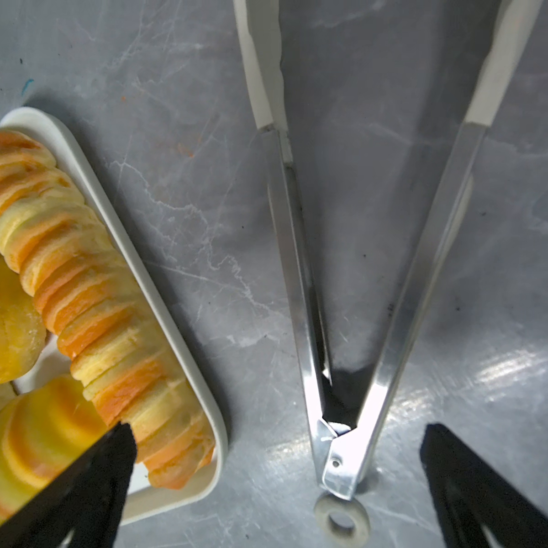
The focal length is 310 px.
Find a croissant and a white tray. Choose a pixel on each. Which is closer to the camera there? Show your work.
Croissant: at (47, 231), depth: about 15.2 cm
White tray: at (150, 501), depth: about 18.4 cm
Compare the depths: 15.2 < 18.4
Answer: croissant
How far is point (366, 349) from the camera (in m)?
0.133
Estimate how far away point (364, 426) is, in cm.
12.0
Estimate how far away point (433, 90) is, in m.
0.110
